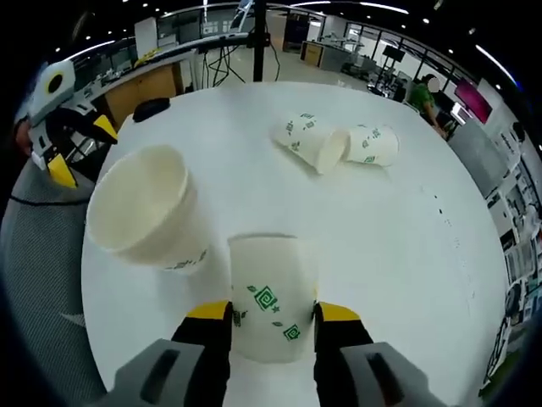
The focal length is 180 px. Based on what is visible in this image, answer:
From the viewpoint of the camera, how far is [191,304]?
0.444ft

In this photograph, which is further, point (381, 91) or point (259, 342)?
point (381, 91)

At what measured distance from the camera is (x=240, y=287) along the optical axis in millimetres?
90

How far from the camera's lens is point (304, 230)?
7.25 inches

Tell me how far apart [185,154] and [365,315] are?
30.6 cm

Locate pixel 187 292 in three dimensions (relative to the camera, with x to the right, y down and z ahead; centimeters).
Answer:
(-7.9, 7.2, 14.0)

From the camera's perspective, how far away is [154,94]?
107.3 centimetres

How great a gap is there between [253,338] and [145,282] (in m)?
0.13

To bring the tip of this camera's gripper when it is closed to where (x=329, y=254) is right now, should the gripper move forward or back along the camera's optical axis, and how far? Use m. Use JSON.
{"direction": "forward", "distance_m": 0.045}

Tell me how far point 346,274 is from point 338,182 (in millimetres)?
121

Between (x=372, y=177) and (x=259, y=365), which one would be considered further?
(x=372, y=177)

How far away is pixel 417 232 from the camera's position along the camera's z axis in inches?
7.81

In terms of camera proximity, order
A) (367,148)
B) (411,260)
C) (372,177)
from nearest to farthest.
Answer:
1. (411,260)
2. (367,148)
3. (372,177)

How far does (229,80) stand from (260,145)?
2.77m

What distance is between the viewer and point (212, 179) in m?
0.21

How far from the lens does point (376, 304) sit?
14.8cm

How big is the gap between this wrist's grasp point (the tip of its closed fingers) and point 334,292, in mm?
58

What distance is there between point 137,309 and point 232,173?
0.639 feet

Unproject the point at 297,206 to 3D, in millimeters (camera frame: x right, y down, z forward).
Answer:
(28, -10, 198)

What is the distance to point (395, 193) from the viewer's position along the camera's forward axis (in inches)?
9.07

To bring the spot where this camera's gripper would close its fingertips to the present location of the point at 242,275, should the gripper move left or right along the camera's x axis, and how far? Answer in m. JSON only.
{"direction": "left", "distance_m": 0.027}

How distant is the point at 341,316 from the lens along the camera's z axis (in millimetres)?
81

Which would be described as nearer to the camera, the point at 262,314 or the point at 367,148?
the point at 262,314

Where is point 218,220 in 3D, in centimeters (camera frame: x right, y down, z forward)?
(-5.7, 0.5, 18.0)

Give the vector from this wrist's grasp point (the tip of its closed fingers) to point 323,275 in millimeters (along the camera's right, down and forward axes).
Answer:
(38, 4, 33)

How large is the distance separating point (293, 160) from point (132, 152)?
28.1 cm

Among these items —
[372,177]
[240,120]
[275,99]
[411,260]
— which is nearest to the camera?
[411,260]
